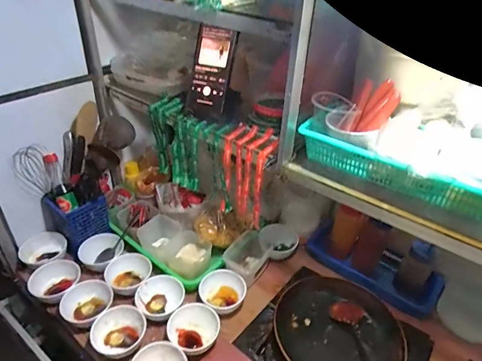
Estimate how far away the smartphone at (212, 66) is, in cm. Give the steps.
Edge pixels: (220, 27), (201, 119)
True size across the line of sight ≈ 16.7 cm
Size in the image = √((220 - 201)² + (119 - 27)²) = 94 px
Focal length ≈ 350 px
Distance = focal length × true size / size in the image = 350 × 16.7 / 94 = 62.2 cm
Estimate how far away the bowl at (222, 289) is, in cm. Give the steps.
Edge pixels: (204, 277), (241, 305)
True size across the line of sight ≈ 9.7 cm
Size in the image = √((241 - 204)² + (305 - 277)²) = 46 px
Distance = focal length × true size / size in the image = 350 × 9.7 / 46 = 73.8 cm
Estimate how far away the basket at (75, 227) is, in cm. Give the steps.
Edge pixels: (46, 228), (110, 228)
True size across the line of sight ≈ 14.9 cm
Size in the image = 110 - 46 = 64 px
Distance = focal length × true size / size in the image = 350 × 14.9 / 64 = 81.5 cm
